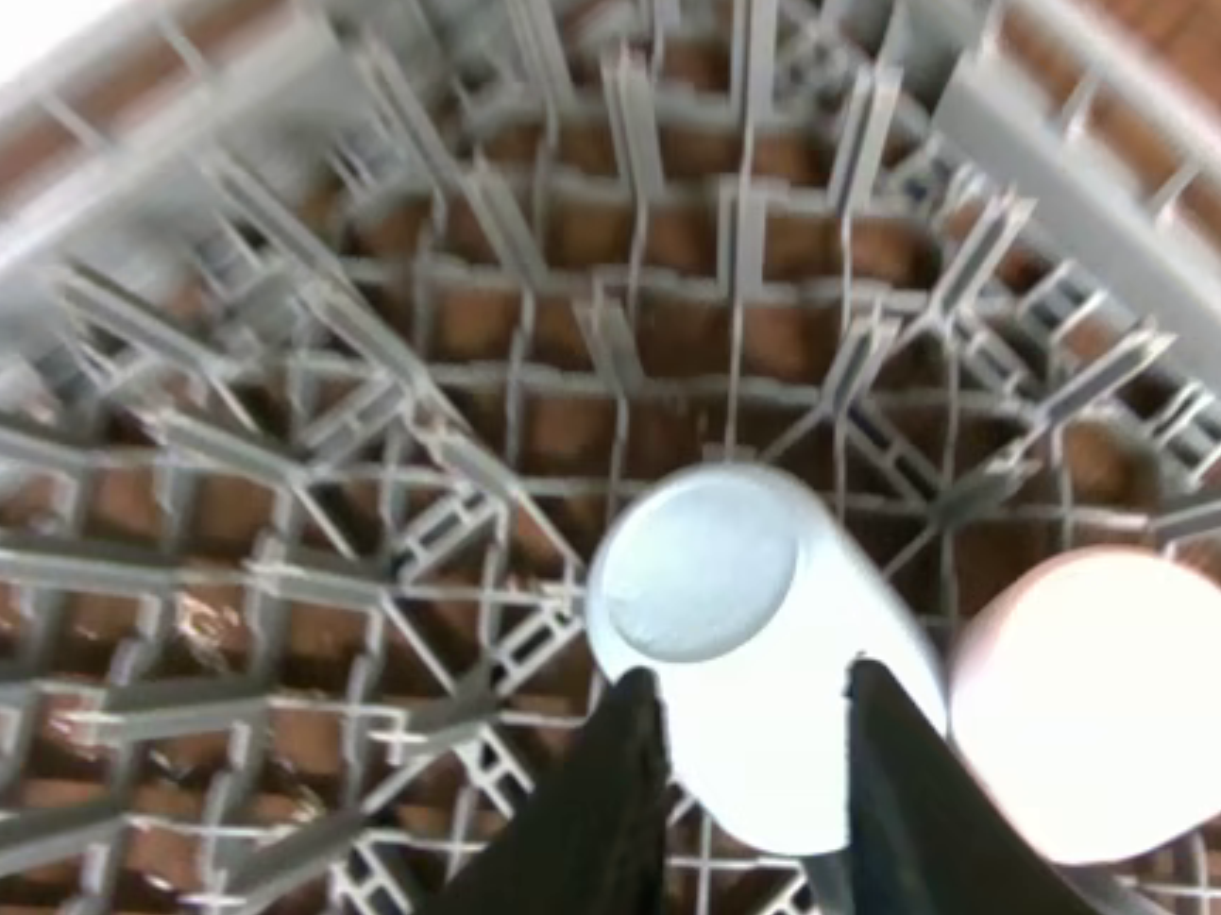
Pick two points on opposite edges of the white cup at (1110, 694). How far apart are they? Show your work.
Real size ≈ 6.1 cm
Edge pixels: (1024, 576), (1202, 821)
Apparent size = sqrt((1202 - 1024)^2 + (821 - 576)^2) = 303 px
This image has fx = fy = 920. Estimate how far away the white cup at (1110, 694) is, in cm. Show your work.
Depth = focal length * real size / apparent size = 920 * 6.1 / 303 = 18.5 cm
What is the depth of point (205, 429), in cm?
25.3
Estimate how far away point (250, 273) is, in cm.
33.4
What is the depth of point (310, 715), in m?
0.305
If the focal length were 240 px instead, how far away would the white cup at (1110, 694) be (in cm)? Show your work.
Depth = focal length * real size / apparent size = 240 * 6.1 / 303 = 4.8 cm
